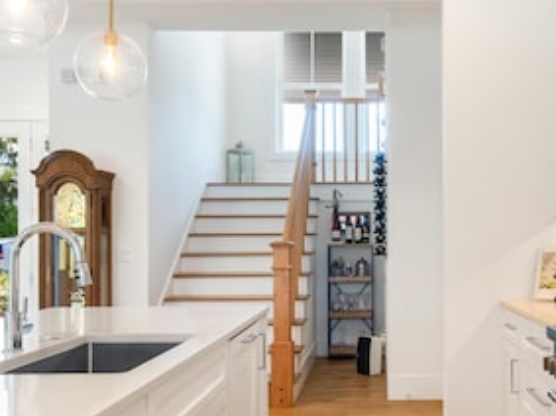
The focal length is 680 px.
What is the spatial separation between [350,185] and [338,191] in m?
0.15

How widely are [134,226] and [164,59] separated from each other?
1573 mm

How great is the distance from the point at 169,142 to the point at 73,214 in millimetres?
1306

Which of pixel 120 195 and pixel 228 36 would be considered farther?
pixel 228 36

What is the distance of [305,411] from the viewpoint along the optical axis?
4803 mm

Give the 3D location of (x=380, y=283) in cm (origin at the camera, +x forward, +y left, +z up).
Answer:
(702, -107, -79)

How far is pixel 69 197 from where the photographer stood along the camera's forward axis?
5.51 meters

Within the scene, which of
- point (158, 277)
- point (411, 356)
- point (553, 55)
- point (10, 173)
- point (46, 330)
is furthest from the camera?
point (10, 173)

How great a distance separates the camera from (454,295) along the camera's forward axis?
12.1ft

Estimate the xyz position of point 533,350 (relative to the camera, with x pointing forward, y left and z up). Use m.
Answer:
(2.89, -1.13, -0.63)

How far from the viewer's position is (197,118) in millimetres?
7534

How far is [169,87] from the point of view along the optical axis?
6.51 m

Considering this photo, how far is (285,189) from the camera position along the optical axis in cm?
782

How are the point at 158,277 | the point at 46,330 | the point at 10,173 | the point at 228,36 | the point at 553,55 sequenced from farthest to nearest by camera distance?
the point at 228,36, the point at 10,173, the point at 158,277, the point at 553,55, the point at 46,330

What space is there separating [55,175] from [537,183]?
3.56 metres

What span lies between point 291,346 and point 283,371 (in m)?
0.19

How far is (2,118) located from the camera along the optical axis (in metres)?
7.30

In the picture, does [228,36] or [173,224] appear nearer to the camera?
[173,224]

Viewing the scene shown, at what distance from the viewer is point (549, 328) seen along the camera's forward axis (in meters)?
2.49

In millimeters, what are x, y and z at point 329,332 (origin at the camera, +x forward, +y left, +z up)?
(7000, -537, -1281)

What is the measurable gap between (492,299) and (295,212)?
2533 mm

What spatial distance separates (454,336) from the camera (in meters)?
3.66

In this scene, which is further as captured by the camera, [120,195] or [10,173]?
[10,173]
